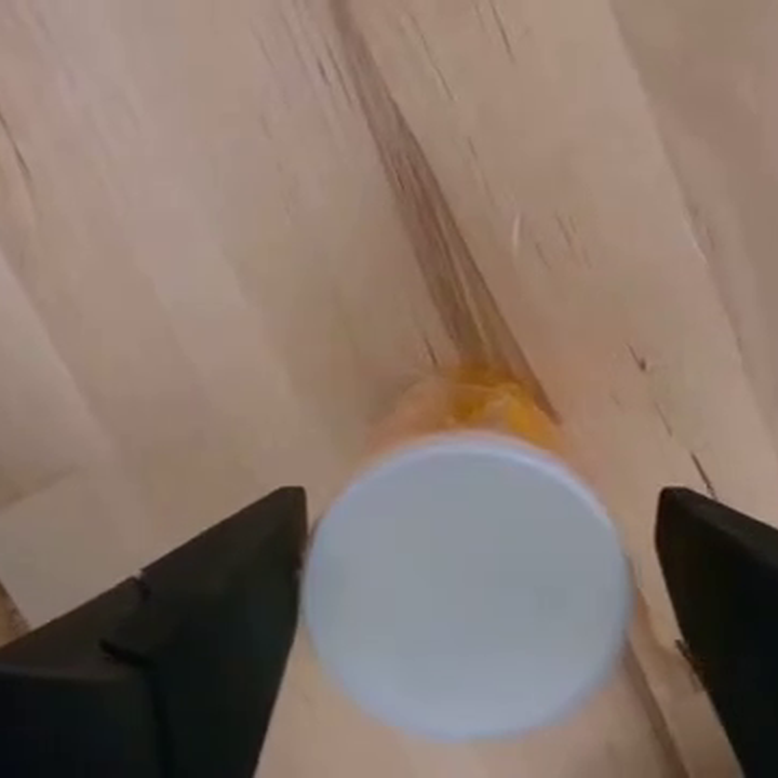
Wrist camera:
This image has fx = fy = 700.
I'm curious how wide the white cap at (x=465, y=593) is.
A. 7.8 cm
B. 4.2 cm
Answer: B.
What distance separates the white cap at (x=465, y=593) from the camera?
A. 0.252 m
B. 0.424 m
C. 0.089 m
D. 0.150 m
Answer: C.
